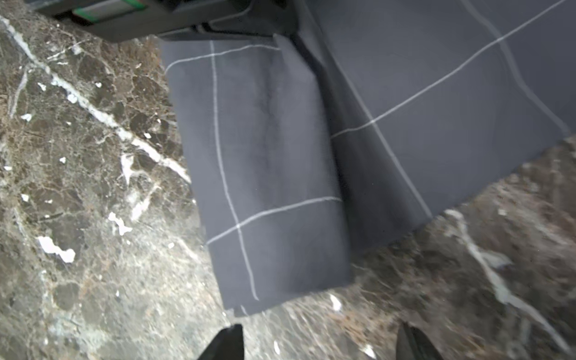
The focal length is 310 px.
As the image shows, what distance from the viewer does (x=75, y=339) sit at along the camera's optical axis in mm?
208

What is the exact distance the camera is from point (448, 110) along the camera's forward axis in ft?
0.561

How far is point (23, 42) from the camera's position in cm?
25.8

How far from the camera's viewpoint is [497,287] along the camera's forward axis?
0.517ft

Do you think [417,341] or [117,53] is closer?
[417,341]

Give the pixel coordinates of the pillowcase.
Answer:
(274, 166)

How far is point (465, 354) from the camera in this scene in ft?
0.516

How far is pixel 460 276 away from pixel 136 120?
224mm

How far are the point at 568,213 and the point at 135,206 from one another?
0.841ft

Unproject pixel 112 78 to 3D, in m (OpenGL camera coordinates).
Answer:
(-0.125, 0.069, -0.231)

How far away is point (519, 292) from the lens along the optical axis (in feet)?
0.508

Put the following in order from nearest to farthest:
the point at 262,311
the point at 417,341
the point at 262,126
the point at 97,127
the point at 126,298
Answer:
the point at 417,341
the point at 262,126
the point at 262,311
the point at 126,298
the point at 97,127

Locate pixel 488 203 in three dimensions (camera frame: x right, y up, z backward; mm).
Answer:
(112, -12, -163)

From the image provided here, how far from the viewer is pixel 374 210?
0.176 meters

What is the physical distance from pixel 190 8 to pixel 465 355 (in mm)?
193

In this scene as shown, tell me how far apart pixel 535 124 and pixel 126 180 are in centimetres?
25.4

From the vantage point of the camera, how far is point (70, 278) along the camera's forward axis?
0.216m

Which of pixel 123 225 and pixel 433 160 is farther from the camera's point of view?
pixel 123 225
